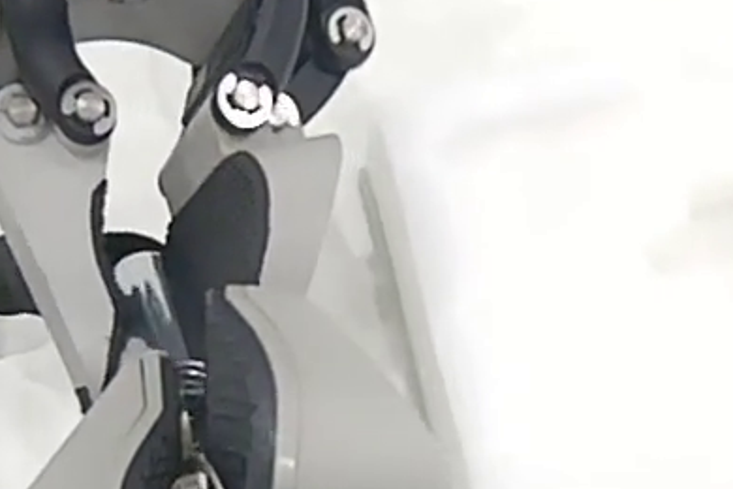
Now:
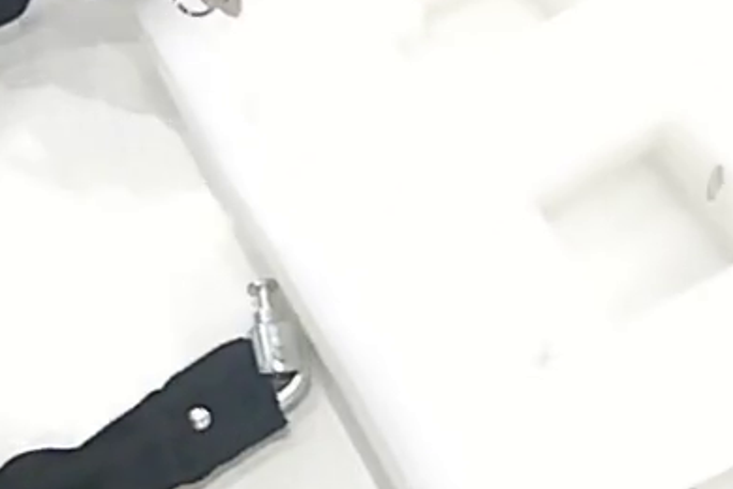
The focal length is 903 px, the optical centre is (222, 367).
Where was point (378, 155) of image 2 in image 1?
[602, 377]
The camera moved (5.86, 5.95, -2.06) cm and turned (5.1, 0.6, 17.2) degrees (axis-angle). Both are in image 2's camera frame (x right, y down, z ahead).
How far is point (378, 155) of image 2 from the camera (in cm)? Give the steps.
Same point in image 1: (602, 377)
Lens distortion: too large to triangulate
Estimated depth: about 28.0 cm
